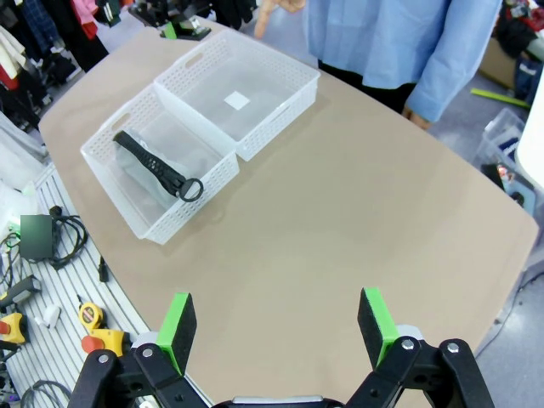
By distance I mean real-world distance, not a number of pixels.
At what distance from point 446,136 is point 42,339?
201.9 centimetres

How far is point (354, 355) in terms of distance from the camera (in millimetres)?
403

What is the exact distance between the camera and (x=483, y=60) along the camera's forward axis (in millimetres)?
1571

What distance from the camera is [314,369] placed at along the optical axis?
40.4 cm

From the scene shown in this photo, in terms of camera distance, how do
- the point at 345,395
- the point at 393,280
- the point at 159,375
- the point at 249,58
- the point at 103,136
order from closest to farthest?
1. the point at 159,375
2. the point at 345,395
3. the point at 393,280
4. the point at 103,136
5. the point at 249,58

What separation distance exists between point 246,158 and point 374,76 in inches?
12.71

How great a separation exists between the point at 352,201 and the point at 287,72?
11.75 inches

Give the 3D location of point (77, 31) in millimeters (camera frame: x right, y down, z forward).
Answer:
(-1172, -1081, 1369)

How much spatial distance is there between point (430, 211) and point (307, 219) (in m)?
0.21

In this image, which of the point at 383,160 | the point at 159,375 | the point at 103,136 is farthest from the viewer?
the point at 103,136

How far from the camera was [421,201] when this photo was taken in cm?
47.9

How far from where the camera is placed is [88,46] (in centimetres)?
149.6

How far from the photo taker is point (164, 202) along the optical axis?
55.3cm

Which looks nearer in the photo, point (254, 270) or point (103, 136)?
point (254, 270)

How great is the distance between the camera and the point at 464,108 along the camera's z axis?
160.1 centimetres

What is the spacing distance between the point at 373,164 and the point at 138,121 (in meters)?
0.50

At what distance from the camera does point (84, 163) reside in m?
0.64

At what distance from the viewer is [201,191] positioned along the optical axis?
46.4 centimetres

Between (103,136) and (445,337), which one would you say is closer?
(445,337)

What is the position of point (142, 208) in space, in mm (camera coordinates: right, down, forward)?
(-249, -3, 558)

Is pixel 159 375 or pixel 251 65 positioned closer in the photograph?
pixel 159 375

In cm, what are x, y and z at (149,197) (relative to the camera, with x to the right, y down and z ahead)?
(-23.8, -2.5, 56.6)

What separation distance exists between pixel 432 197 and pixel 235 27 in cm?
223.4
